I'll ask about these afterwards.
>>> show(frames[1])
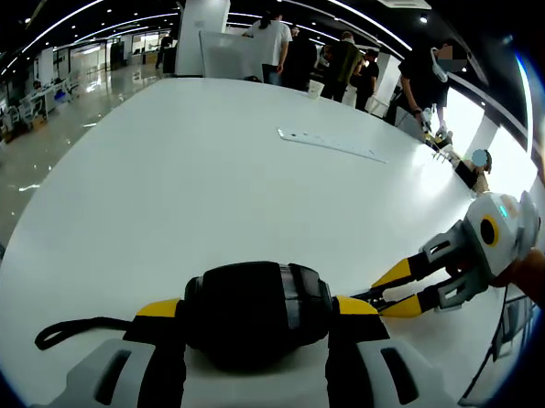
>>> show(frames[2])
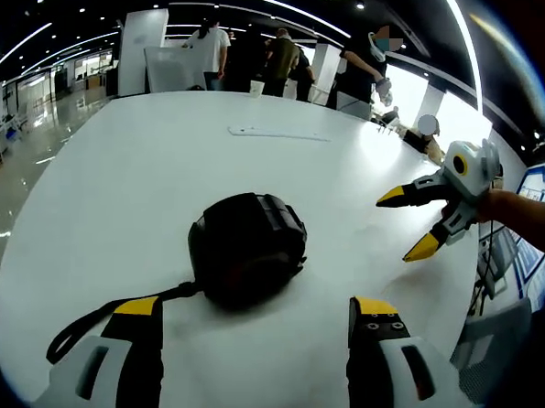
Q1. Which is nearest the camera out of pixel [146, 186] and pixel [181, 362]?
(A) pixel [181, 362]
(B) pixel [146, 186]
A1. A

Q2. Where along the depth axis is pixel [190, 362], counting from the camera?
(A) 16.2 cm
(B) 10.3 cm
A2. B

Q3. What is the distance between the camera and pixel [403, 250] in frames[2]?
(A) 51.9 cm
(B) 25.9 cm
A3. B

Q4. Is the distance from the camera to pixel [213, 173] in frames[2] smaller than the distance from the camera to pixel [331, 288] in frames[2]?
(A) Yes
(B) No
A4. B

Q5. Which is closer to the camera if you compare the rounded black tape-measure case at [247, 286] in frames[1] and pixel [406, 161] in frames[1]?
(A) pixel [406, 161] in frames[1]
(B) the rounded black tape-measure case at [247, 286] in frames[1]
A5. B

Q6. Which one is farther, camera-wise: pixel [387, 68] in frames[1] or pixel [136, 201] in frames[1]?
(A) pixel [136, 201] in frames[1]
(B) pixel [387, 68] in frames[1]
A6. B

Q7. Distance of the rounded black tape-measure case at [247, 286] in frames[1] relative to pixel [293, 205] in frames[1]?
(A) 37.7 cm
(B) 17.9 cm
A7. B

